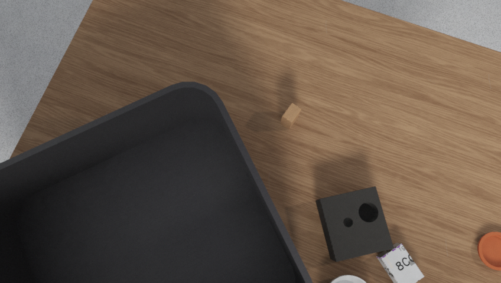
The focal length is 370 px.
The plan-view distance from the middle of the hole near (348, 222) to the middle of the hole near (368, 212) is 37 mm.
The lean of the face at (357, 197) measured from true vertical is 90°.
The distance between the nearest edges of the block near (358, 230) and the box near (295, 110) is 134 mm.
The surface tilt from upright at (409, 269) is 90°.
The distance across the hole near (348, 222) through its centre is 15 mm.
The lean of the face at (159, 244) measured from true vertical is 90°.
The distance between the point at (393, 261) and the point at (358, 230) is 79 mm.
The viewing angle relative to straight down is 13°.
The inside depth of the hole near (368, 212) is 24 mm.
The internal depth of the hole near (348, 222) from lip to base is 8 mm.
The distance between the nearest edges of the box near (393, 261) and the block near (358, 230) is 5 mm.
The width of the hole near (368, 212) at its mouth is 32 mm.
